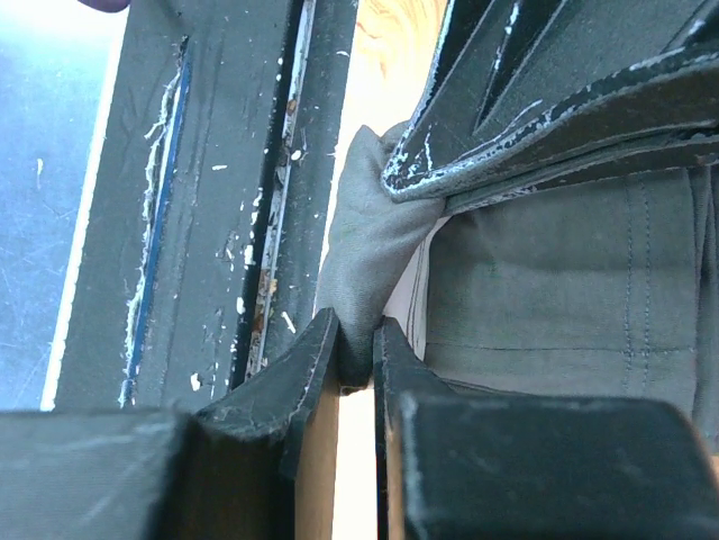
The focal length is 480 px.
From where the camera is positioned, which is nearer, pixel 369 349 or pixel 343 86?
pixel 369 349

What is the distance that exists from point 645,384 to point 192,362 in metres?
0.19

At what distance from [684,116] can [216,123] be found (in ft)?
0.73

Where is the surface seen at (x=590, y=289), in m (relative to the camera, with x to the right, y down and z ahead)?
(0.070, 0.006, 0.143)

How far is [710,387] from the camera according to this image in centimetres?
12.6

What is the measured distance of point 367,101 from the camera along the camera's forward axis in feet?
0.69

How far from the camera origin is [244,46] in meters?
0.25

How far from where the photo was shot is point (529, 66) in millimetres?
100

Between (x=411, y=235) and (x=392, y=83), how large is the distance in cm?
10.2

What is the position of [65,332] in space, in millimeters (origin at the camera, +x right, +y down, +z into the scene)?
(-164, 35, 274)

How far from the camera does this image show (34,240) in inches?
11.84

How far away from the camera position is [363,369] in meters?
0.13

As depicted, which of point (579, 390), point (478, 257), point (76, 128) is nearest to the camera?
point (579, 390)

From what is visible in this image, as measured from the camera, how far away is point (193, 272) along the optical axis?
24.2cm

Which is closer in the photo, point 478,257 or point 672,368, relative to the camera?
point 672,368

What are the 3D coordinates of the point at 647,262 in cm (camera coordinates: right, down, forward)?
(8.3, -0.2, 13.5)

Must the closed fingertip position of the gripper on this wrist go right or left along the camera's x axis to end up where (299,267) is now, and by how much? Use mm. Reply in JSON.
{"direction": "left", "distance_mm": 30}

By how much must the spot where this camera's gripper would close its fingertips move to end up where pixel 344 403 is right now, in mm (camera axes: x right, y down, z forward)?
(-6, 36, 45)

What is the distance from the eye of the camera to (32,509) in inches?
1.21

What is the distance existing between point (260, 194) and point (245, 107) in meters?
0.05

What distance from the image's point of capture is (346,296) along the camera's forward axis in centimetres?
13.0

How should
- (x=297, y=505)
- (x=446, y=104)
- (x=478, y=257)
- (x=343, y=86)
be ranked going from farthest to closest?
(x=343, y=86)
(x=478, y=257)
(x=446, y=104)
(x=297, y=505)

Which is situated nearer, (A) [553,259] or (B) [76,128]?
(A) [553,259]

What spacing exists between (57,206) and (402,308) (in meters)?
0.25

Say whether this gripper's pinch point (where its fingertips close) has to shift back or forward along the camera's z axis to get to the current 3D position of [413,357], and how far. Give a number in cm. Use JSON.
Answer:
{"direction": "back", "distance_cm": 4.2}

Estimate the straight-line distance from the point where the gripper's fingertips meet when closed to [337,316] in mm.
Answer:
19

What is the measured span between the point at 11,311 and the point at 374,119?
25.4cm
